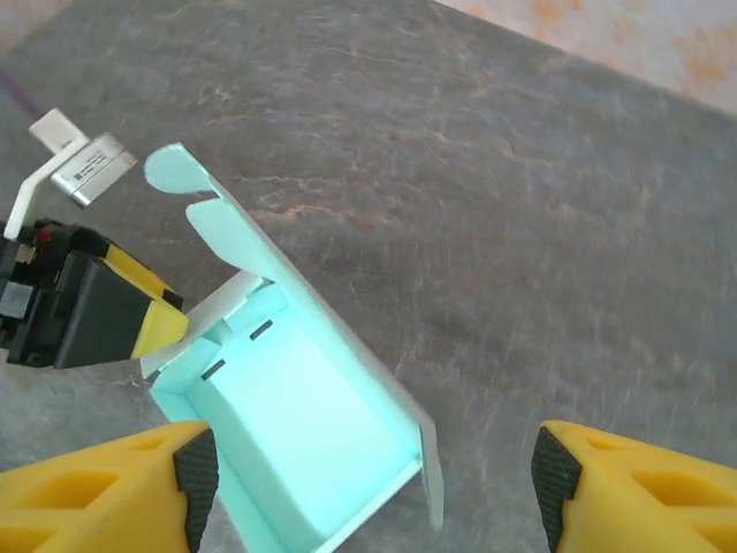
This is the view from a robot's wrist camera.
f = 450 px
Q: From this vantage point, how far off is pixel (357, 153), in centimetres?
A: 40.0 cm or so.
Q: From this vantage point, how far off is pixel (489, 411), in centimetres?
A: 29.7 cm or so.
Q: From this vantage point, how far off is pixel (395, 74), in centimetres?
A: 43.3 cm or so.
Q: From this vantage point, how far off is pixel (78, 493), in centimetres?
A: 7.1 cm or so.
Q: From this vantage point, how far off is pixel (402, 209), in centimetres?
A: 37.0 cm or so.
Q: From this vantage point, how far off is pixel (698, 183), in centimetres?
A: 34.4 cm or so.
